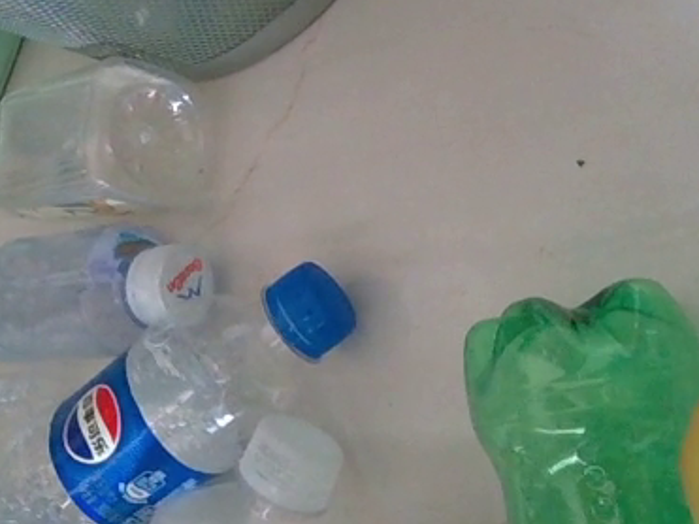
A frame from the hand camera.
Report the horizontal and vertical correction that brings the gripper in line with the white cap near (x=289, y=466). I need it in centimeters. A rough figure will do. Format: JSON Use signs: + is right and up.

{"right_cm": -1, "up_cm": -11}

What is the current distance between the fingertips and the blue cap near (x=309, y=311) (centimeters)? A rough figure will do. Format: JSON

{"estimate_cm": 15}

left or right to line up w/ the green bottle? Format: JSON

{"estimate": "right"}

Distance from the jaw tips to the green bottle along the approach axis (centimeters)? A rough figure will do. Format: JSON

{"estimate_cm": 6}

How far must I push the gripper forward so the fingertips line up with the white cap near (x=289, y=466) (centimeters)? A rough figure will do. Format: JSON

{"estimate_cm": 9}

